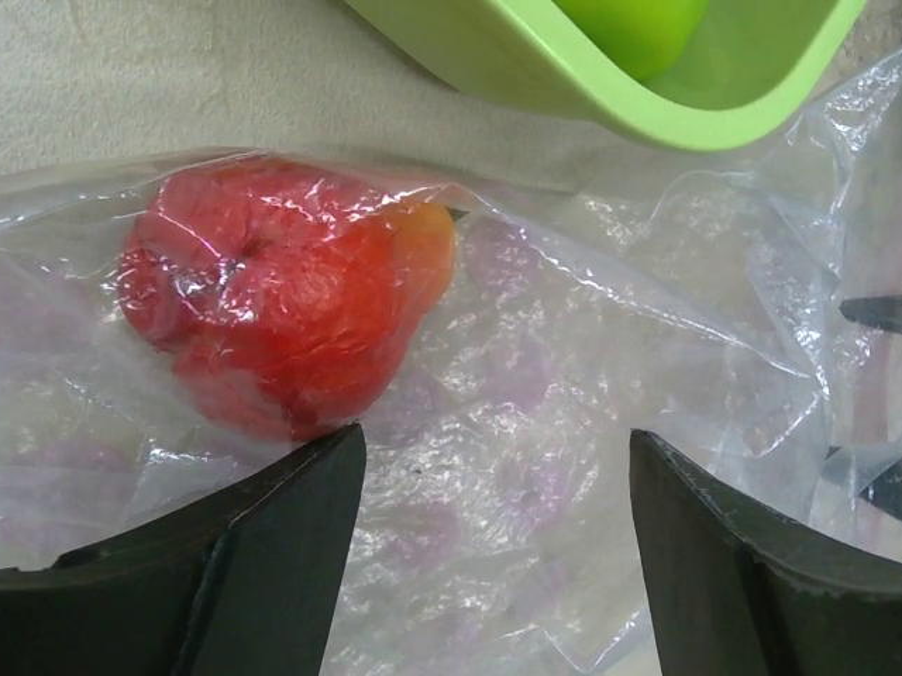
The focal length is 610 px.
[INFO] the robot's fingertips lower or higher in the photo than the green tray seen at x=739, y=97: lower
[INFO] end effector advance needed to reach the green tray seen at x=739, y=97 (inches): 2.1
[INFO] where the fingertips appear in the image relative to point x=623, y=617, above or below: above
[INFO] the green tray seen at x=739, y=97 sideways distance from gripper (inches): right by 2.2
